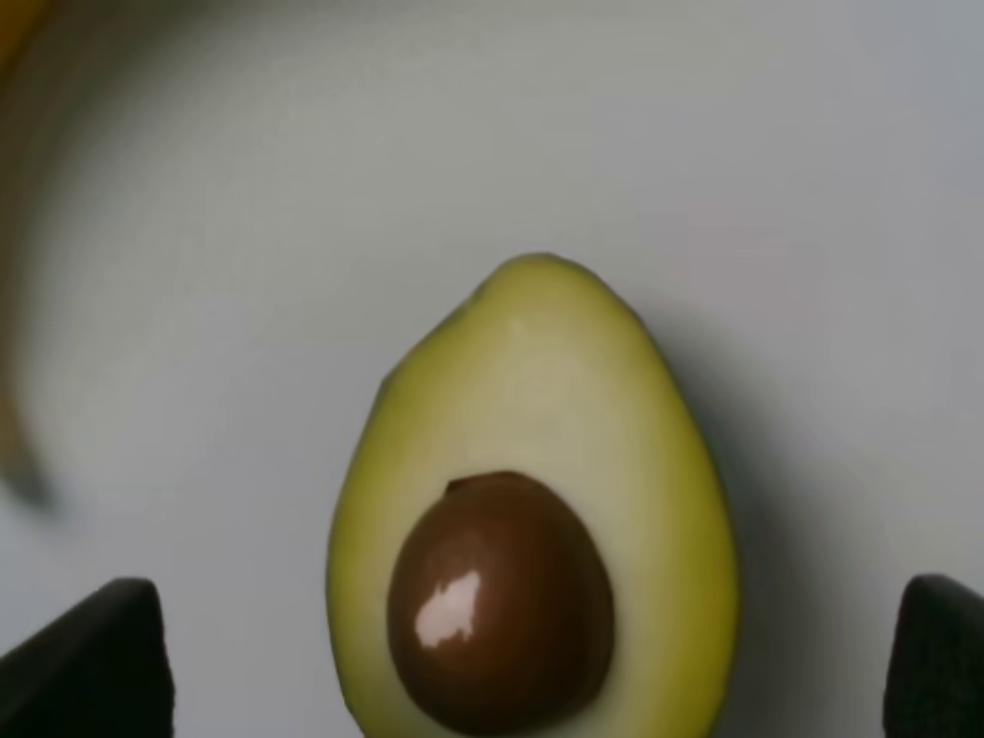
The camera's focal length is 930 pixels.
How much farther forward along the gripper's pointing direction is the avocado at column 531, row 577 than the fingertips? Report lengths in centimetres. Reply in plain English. 1.5 centimeters ahead.
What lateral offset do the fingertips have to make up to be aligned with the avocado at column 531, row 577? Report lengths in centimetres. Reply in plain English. Something like 0.3 centimeters to the right.
